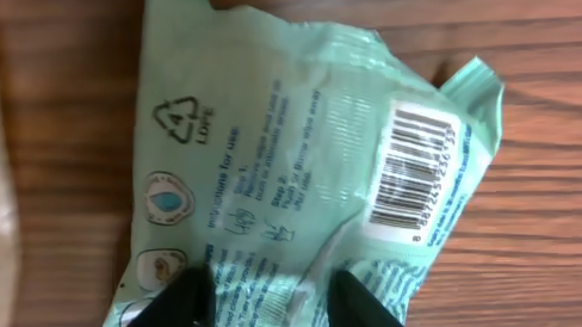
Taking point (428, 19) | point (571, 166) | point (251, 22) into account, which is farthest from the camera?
point (571, 166)

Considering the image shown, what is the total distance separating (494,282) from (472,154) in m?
0.067

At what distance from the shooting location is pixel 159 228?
8.5 centimetres

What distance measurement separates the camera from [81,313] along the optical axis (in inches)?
4.39

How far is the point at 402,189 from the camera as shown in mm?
83

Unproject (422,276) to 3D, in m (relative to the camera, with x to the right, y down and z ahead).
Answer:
(0.032, 0.028, 0.098)

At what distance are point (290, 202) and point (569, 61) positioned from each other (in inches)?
3.30

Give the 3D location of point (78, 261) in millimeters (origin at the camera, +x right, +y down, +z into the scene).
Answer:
(-59, 27, 105)

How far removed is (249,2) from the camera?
87 mm

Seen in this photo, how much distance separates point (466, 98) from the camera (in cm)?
9.4

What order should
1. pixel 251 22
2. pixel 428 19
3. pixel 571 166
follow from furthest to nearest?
pixel 571 166 > pixel 428 19 > pixel 251 22

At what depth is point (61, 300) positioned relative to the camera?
0.109 metres

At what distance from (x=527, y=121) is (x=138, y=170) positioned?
0.335 feet

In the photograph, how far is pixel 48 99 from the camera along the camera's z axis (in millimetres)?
88

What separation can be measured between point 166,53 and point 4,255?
0.244 ft

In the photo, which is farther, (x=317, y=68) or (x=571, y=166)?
(x=571, y=166)

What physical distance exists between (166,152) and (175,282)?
2.8cm

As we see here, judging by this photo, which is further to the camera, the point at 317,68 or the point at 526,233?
the point at 526,233

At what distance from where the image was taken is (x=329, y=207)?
0.276ft

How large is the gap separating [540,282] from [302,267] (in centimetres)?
9.1

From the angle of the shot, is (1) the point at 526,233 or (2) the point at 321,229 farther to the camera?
(1) the point at 526,233

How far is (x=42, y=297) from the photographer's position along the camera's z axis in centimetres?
10.8

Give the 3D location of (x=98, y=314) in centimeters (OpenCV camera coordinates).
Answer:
(-5.7, 4.5, 11.3)
